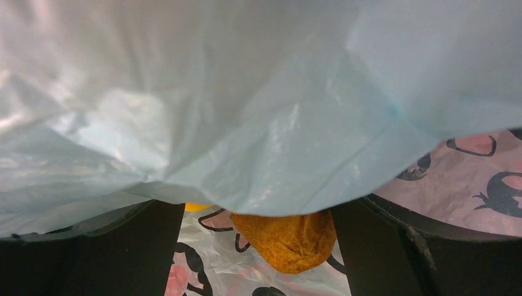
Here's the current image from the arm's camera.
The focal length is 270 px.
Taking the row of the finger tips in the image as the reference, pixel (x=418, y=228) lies below it.
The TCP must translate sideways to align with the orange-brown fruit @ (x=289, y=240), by 1.9 centimeters right.
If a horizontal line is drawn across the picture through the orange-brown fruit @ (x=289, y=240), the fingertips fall above it.
